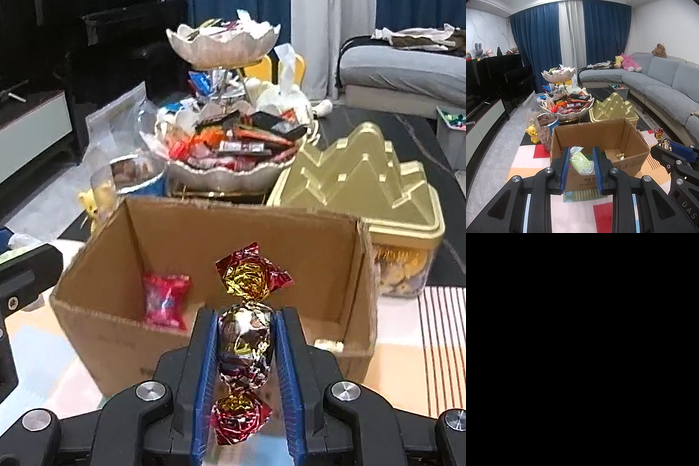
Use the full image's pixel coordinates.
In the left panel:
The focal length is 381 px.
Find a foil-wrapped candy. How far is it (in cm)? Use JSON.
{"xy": [245, 338], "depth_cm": 10.7}
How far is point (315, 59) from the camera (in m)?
2.362
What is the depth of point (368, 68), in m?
1.698
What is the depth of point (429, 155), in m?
0.771
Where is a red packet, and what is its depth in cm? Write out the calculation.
Pixel: (167, 299)
Edges: (145, 300), (186, 303)
Apparent size = sqrt((186 - 145)^2 + (303 - 300)^2) = 41 px
Physical size: about 4.4 cm
Distance = focal length * physical size / apparent size = 381 * 4.4 / 41 = 40.9 cm
